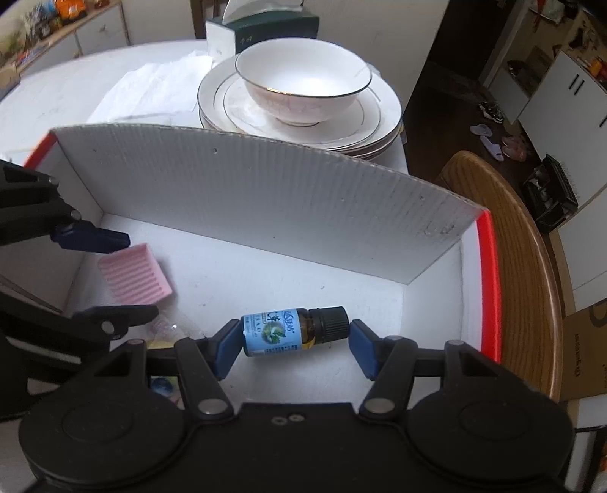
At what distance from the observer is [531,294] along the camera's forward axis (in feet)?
0.70

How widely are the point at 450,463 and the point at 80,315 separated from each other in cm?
14.6

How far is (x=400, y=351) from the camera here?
8.7 centimetres

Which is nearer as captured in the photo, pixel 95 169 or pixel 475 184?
pixel 95 169

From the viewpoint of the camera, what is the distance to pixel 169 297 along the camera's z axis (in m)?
0.19

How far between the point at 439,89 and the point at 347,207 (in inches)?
93.06

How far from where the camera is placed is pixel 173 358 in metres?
0.08

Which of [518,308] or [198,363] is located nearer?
[198,363]

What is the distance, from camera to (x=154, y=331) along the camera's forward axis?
0.577 ft

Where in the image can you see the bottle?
(294, 332)

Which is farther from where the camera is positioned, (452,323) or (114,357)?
(452,323)

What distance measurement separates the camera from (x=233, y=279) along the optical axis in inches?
8.05

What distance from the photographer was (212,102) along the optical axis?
0.23 metres

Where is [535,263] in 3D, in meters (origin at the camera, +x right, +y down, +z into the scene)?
(0.244, 0.004, 0.214)

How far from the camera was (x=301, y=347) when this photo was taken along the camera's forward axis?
0.463ft

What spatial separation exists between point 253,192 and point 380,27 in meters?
1.07

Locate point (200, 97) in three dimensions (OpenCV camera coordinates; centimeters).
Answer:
(-9.2, -15.3, 22.4)

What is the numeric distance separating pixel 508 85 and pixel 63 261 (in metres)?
2.88
